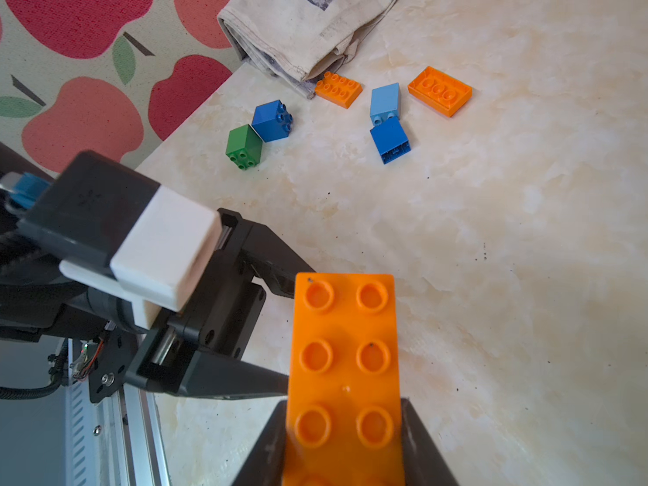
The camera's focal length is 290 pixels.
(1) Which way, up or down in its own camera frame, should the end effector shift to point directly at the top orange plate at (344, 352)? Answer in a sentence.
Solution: Head up to aim at the top orange plate at (344, 352).
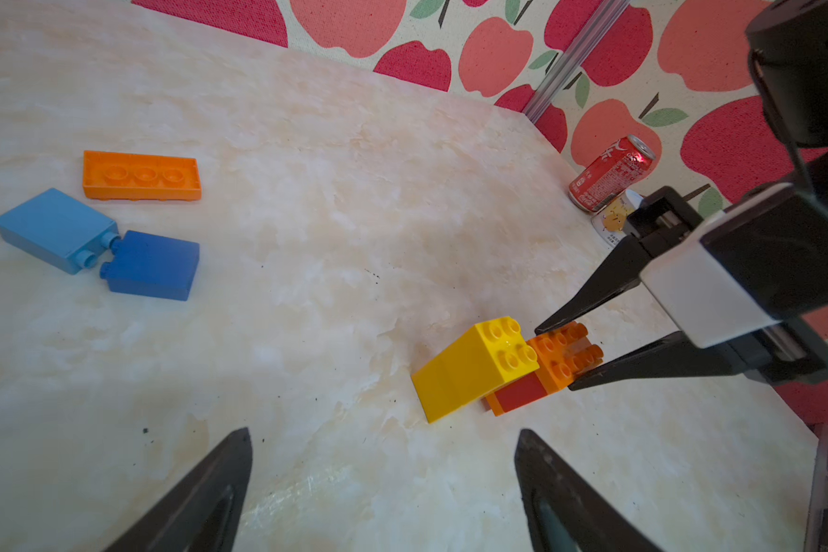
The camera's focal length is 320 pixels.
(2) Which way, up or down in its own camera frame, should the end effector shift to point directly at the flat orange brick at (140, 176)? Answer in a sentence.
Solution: Head up to aim at the flat orange brick at (140, 176).
